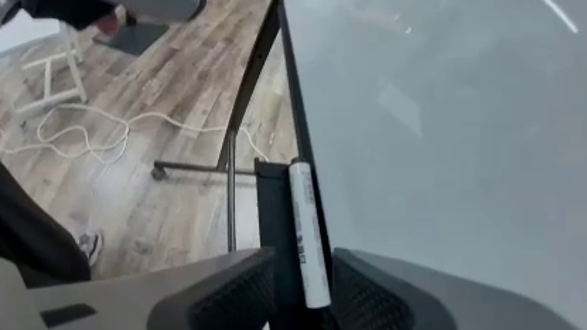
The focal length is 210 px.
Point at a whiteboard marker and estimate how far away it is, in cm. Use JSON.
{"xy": [301, 232], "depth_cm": 14.6}
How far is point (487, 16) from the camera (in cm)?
6.4
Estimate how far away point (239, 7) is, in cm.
192.8
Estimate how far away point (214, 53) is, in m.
1.426
